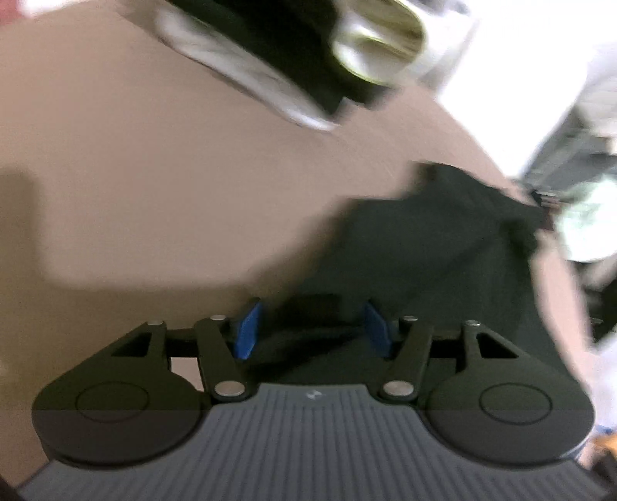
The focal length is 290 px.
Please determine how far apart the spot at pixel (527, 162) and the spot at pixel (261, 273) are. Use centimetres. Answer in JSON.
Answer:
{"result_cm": 109.5}
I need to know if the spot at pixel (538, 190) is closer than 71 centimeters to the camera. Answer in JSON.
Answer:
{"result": false}
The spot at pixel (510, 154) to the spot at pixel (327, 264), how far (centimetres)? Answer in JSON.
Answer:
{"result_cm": 100.1}
